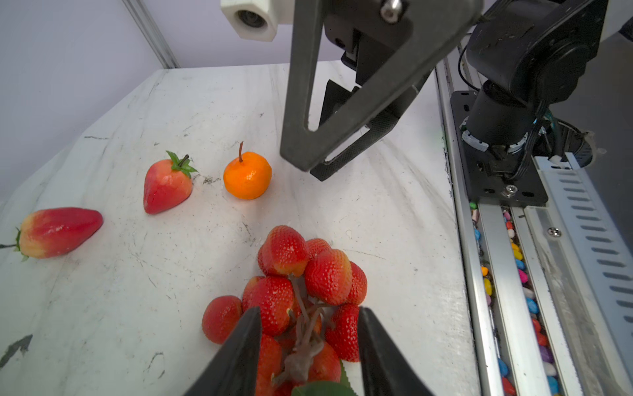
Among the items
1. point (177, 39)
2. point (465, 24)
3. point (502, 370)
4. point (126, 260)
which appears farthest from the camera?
point (177, 39)

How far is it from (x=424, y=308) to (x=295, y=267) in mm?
124

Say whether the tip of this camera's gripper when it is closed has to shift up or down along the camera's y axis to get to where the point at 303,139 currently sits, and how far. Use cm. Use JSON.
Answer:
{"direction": "up", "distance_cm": 7.3}

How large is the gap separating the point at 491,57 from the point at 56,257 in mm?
558

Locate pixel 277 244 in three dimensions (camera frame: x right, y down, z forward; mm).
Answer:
(-26, 36, 172)

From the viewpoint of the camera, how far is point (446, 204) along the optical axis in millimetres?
252

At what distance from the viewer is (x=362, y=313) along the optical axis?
9.0cm

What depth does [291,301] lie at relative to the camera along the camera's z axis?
163 mm

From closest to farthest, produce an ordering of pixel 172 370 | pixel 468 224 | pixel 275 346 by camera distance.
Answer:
pixel 275 346 → pixel 172 370 → pixel 468 224

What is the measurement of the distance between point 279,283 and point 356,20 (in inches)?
6.09

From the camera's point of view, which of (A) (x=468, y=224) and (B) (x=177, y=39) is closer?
(A) (x=468, y=224)

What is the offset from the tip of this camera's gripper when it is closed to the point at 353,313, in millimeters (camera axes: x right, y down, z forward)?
(32, 32, 72)

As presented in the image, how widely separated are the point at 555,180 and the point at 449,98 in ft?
0.589

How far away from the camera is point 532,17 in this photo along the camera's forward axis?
0.182 meters

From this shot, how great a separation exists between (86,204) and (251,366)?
0.428 meters

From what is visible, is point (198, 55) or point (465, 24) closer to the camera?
point (465, 24)

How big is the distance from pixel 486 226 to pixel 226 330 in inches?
10.53

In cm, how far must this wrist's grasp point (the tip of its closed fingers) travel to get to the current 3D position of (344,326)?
8.0

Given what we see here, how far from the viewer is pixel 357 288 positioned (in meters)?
0.181

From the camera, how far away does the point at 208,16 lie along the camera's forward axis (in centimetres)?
56.4

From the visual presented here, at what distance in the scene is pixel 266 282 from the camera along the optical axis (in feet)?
0.546

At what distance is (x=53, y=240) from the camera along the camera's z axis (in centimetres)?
27.4

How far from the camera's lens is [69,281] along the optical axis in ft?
0.890

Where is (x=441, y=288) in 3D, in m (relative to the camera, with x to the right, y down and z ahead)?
(0.119, 0.081, 0.204)

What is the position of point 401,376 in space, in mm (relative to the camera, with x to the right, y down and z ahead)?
(24, 46, 61)

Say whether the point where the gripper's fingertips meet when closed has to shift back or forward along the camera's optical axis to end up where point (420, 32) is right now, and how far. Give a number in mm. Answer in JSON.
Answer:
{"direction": "back", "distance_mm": 18}
